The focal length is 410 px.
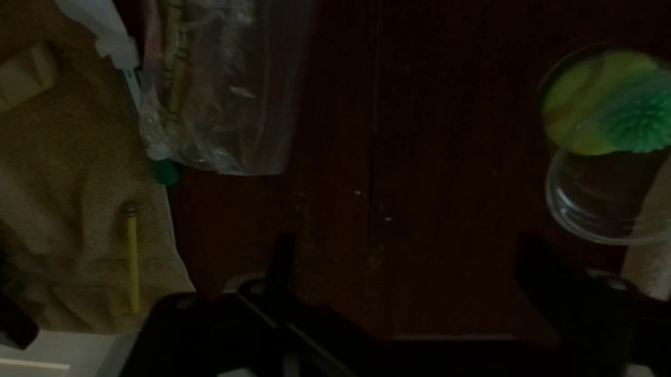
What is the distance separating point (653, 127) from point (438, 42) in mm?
124

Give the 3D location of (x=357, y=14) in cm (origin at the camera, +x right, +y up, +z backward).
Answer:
(1.4, 10.7, -25.3)

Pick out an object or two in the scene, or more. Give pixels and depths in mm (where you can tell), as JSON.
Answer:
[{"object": "yellow pencil", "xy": [132, 262], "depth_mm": 394}, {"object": "clear plastic bag", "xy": [223, 101]}, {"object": "clear plastic cup", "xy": [602, 233]}, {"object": "green spiky ball", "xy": [643, 115], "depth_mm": 201}, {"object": "tan towel", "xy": [84, 223], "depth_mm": 360}]

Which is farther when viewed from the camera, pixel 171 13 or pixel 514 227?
pixel 514 227

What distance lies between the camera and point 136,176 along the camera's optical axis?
330 mm

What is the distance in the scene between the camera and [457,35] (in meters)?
0.255

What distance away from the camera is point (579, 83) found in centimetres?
23.0

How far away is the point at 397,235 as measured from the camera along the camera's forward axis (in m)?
0.371

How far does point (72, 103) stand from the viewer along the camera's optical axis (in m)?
0.287

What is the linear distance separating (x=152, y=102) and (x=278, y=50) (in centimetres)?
8.8

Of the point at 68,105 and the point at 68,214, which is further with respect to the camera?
the point at 68,214

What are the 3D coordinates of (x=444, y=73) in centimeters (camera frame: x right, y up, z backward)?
(7.2, 7.6, -27.1)

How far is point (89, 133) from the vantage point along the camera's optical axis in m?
0.304

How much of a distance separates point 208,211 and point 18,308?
202 millimetres

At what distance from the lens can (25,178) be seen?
1.070 ft

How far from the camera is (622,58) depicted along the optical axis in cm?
22.3

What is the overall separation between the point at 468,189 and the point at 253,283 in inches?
9.92

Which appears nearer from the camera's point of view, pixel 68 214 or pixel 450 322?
pixel 68 214
